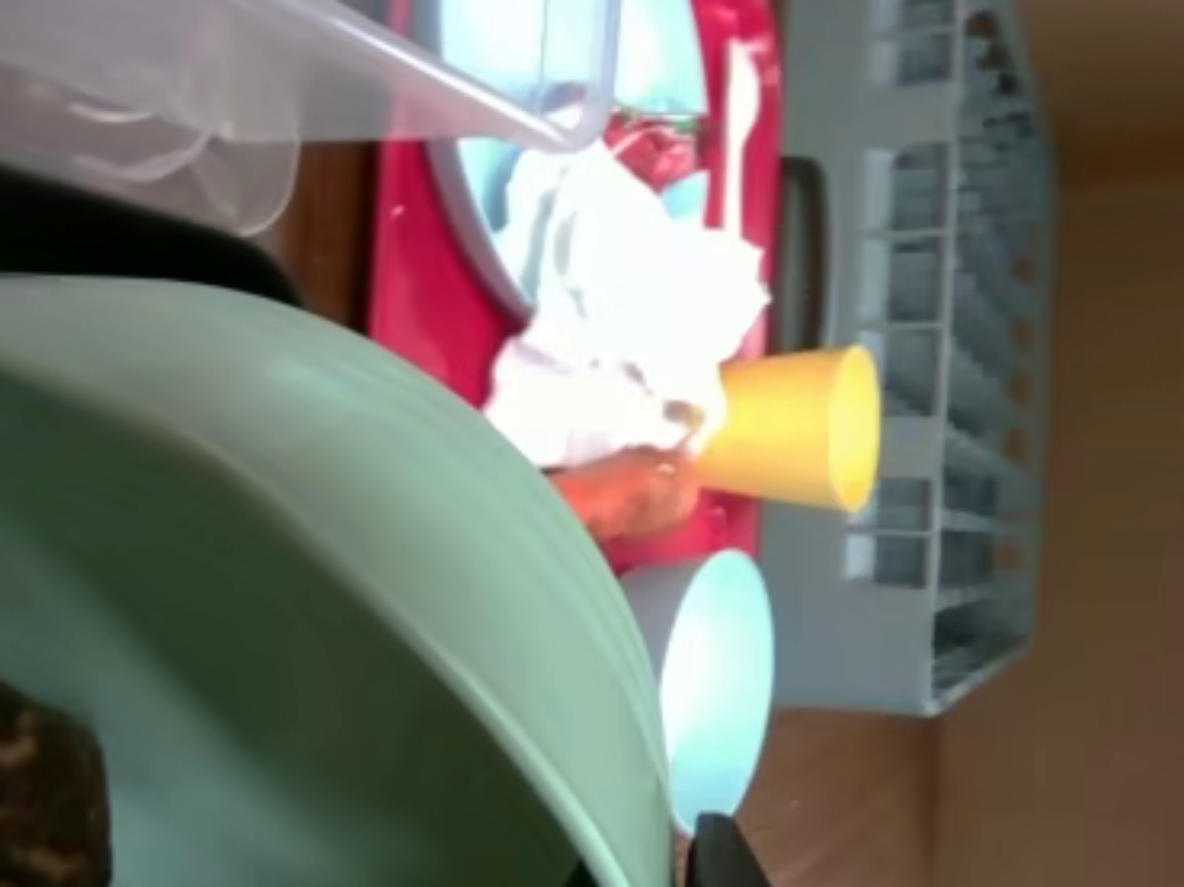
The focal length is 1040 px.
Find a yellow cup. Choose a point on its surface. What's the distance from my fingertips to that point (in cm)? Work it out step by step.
Where the fingertips would meet: pixel (665, 864), depth ≈ 9.5 cm
Yellow cup: pixel (792, 449), depth ≈ 44.9 cm
Ahead = object depth - fingertip depth = 44.9 - 9.5 = 35.4 cm
Right of the fingertips ≈ 5.1 cm
Down from the fingertips ≈ -5.4 cm
Straight-line distance = √(ahead² + right² + down²) = √(35.4² + 5.1² + (-5.4)²) = 36.2 cm
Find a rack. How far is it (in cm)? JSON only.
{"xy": [900, 577], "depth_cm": 57.3}
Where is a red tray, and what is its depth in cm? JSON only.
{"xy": [443, 328], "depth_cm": 33.5}
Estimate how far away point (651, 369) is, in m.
0.414
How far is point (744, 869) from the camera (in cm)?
8.0
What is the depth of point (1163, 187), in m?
0.979
